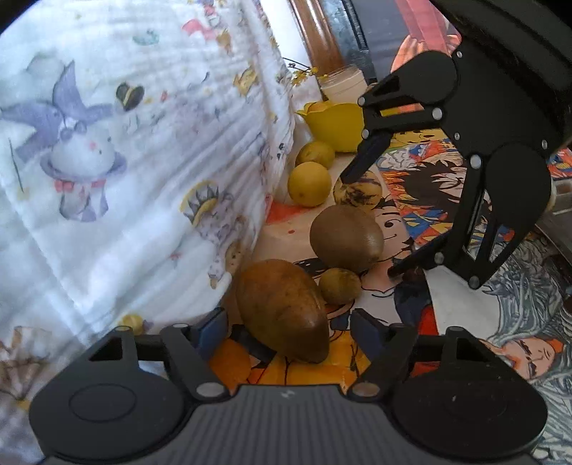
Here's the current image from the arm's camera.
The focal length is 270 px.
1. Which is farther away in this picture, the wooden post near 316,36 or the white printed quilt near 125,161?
wooden post
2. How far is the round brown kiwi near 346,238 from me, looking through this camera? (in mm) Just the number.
184
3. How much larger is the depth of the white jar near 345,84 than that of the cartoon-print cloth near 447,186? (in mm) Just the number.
112
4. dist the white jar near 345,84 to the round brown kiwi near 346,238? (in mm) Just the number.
336
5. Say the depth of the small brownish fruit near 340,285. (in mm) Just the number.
172
